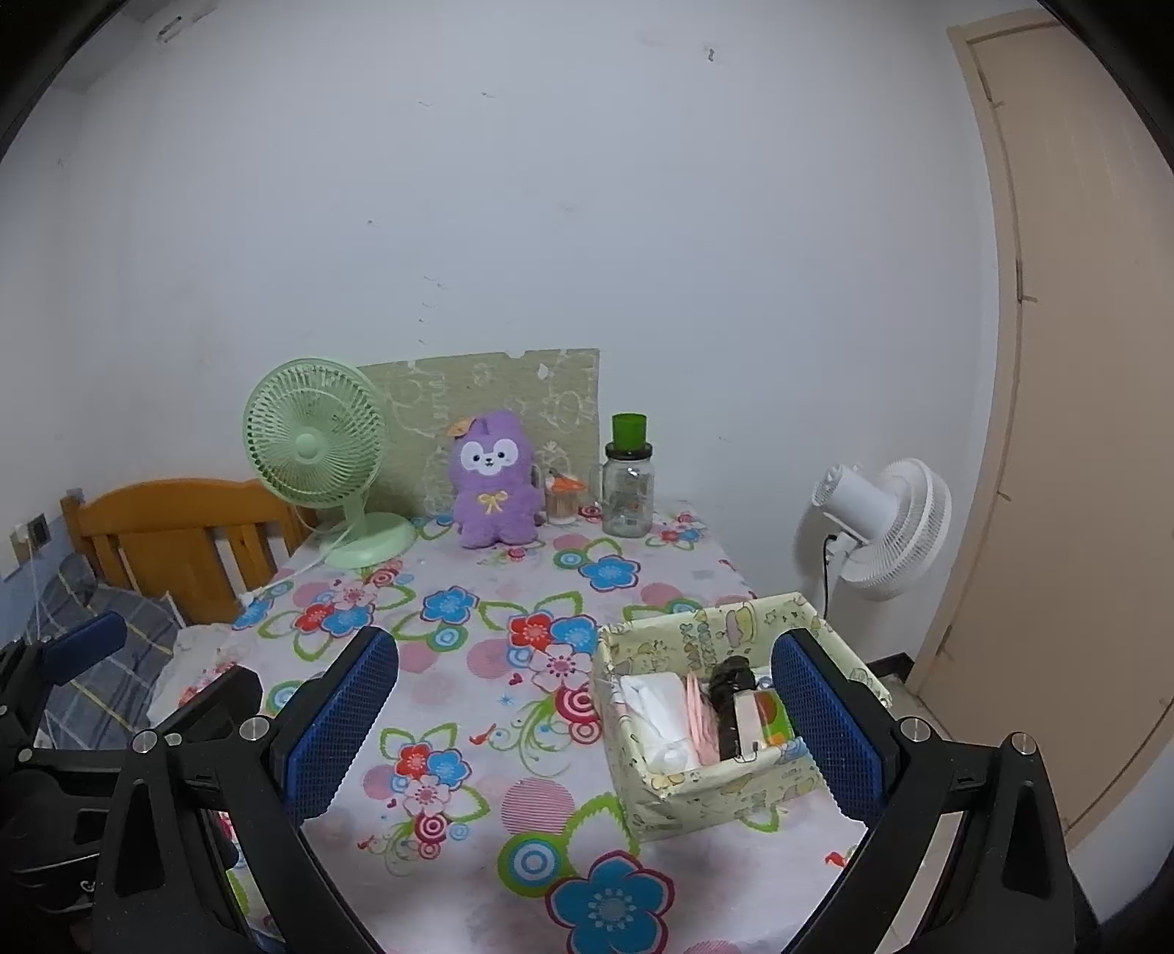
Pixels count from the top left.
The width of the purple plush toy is 12.4 centimetres.
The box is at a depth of 22.3 centimetres.
